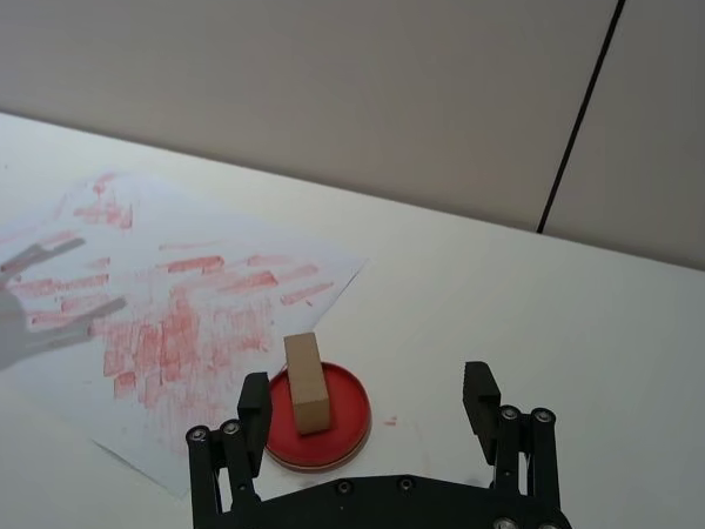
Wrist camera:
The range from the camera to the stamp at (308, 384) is 0.243 metres.
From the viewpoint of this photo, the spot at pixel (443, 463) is 0.253 metres away.
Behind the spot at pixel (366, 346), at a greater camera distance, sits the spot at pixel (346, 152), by 0.111 metres.
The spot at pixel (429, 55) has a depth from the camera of 0.339 metres.
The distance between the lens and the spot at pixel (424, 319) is 0.330 metres.
